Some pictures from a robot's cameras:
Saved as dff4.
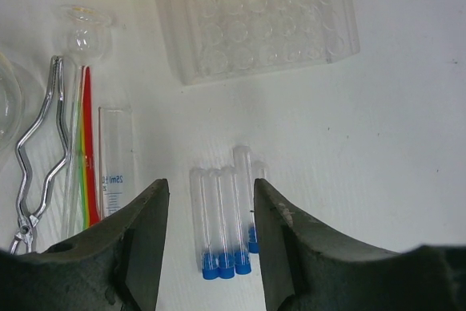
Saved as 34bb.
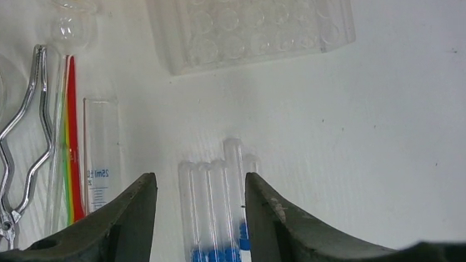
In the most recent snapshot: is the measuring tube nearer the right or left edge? left
